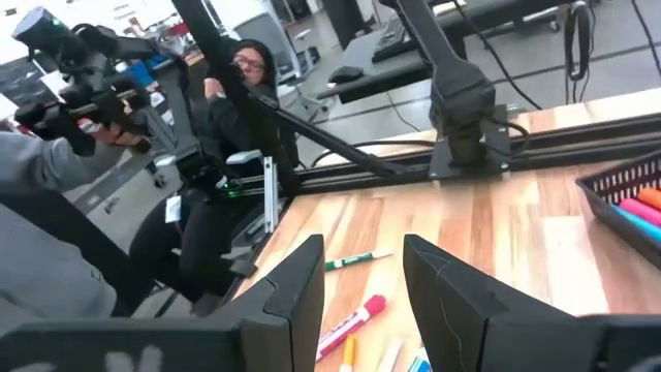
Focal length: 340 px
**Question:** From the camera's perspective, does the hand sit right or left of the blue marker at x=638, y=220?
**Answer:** left

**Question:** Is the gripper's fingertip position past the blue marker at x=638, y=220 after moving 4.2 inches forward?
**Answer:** nope

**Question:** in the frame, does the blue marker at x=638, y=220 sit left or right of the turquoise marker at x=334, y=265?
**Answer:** right

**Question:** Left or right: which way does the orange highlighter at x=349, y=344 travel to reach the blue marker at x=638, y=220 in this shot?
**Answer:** right

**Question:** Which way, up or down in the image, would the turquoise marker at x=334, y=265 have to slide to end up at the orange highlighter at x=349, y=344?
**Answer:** down

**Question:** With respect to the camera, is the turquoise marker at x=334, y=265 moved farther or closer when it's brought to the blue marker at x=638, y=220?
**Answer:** closer

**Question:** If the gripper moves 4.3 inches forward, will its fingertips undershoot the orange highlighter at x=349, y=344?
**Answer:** yep

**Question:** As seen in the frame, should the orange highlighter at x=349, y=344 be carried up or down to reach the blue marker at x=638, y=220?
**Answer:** up

